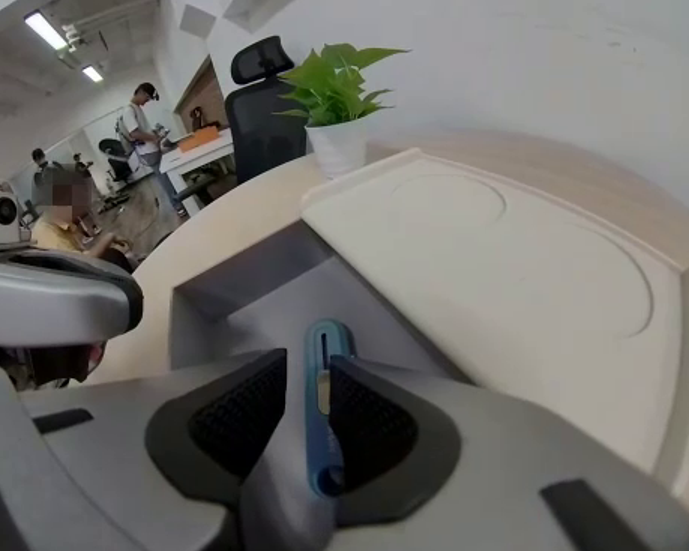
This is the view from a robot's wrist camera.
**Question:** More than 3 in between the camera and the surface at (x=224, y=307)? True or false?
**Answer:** true

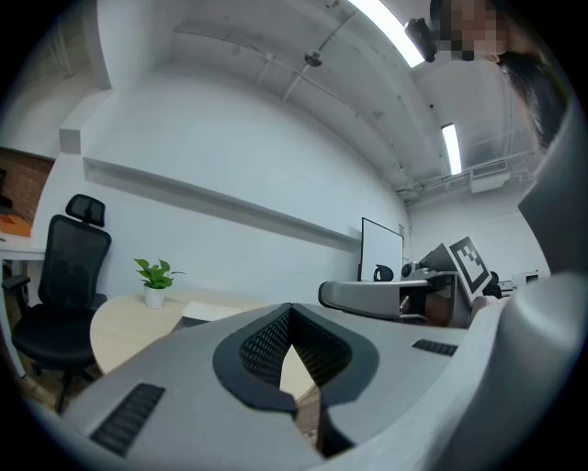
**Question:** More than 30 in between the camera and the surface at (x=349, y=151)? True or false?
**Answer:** true

